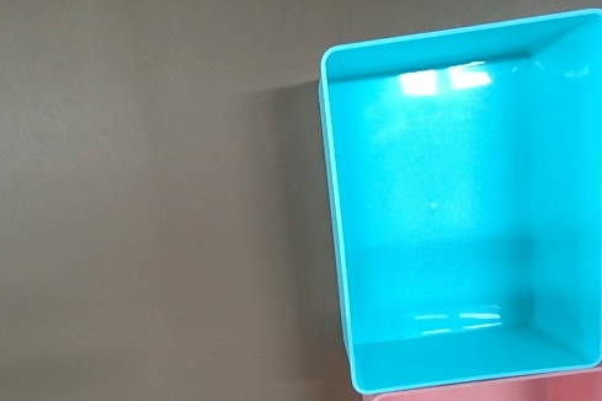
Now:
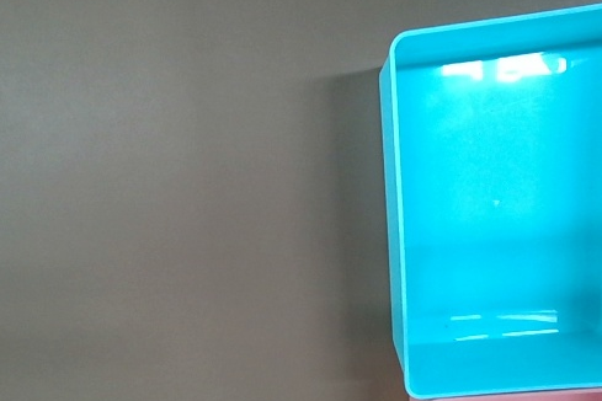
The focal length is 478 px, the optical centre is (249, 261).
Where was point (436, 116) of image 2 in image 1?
[373, 125]
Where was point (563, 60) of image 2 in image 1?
[486, 72]
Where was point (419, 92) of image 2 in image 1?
[353, 104]
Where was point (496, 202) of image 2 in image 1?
[434, 205]
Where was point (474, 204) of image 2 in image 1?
[413, 208]
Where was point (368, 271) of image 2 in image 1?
[317, 274]
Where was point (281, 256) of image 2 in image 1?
[232, 263]
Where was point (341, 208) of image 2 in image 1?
[288, 215]
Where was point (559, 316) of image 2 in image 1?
[500, 311]
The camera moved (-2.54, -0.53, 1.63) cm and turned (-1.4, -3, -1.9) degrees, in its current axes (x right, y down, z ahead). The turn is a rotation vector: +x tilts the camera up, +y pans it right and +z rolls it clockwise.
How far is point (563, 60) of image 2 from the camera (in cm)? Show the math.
In image 1: (486, 72)
Lens distortion: small
Without the rotation = (486, 72) rotated by (1.4, 3, 1.9) degrees = (527, 61)
Disparity in x = 527 - 563 = -36 px
Pixels from centre = 527 - 249 = 278 px
Depth = (focal length × move right - pixels from centre × move ahead) / disparity = (478 × (-2.54) - 278 × 1.63) / (-36) = (-1214.12 - 453.14) / (-36) = -1667.26 / (-36) = 46.3 cm
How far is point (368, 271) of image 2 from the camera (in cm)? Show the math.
In image 1: (317, 274)
Lens distortion: small
Without the rotation = (317, 274) rotated by (1.4, 3, 1.9) degrees = (342, 265)
Disparity in x = 342 - 368 = -26 px
Pixels from centre = 342 - 249 = 93 px
Depth = (focal length × move right - pixels from centre × move ahead) / disparity = (478 × (-2.54) - 93 × 1.63) / (-26) = (-1214.12 - 151.59) / (-26) = -1365.71 / (-26) = 52.5 cm
